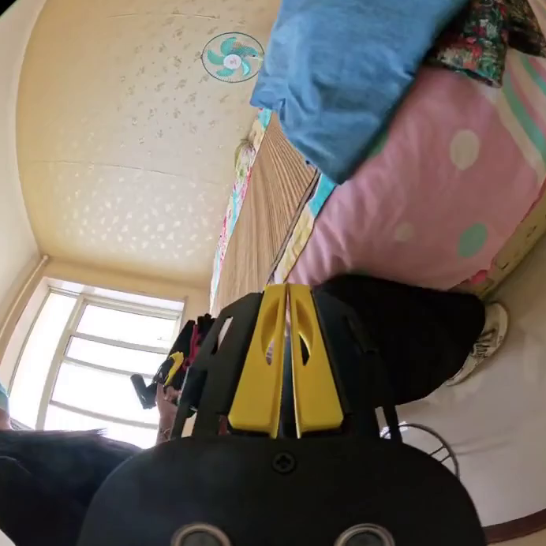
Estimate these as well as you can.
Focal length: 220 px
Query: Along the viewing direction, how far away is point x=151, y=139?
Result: 1453 millimetres.
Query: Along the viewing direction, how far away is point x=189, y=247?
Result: 2220 millimetres.
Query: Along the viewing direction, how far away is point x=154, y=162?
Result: 1586 millimetres.
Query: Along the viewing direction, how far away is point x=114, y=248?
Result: 2091 millimetres.
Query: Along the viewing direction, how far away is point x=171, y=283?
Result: 2438 millimetres.
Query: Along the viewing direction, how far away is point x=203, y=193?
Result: 1840 millimetres.
